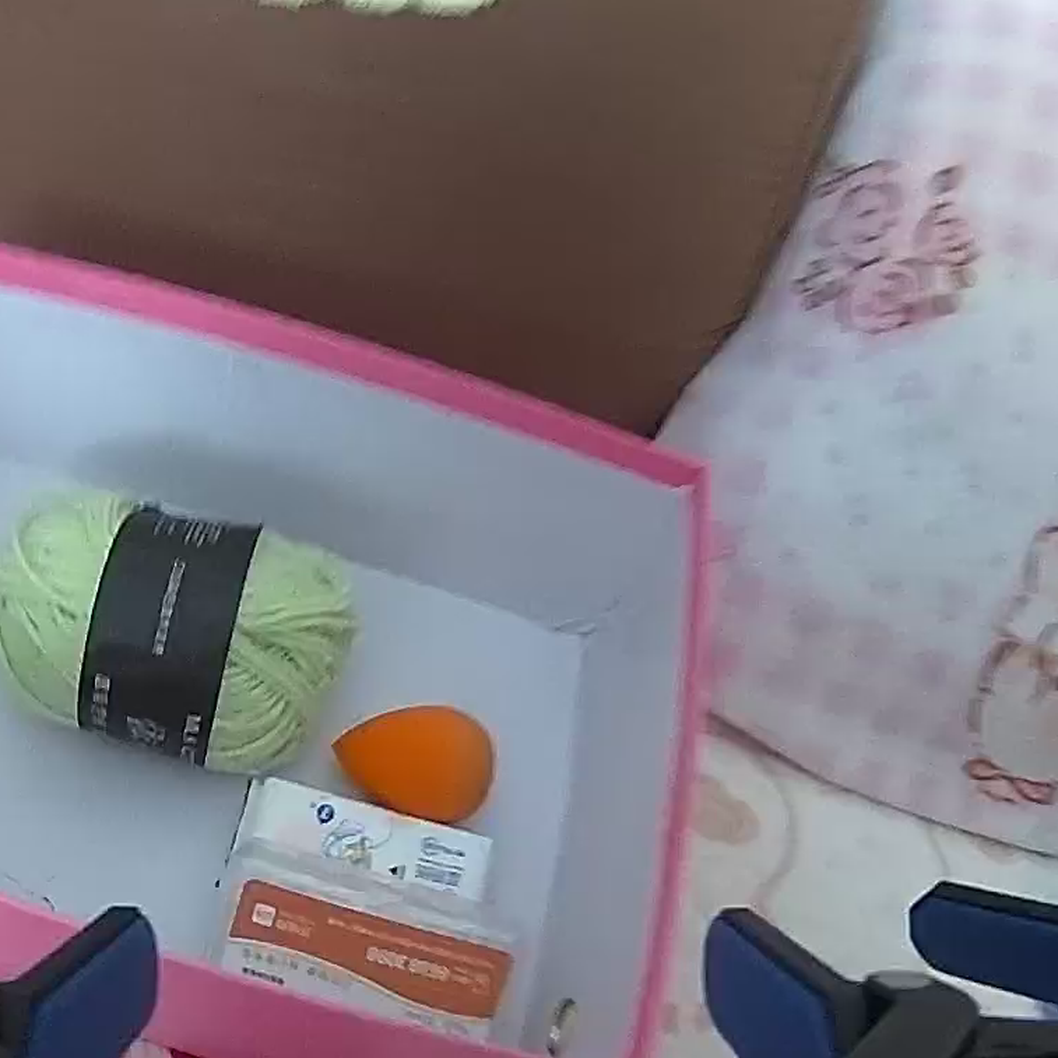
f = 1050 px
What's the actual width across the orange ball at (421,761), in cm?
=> 3.7 cm.
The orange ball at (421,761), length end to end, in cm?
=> 5.2 cm.
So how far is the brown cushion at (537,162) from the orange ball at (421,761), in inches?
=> 8.8 in.
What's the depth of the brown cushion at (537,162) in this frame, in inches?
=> 14.0 in.
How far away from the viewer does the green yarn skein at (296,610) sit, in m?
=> 0.314 m.
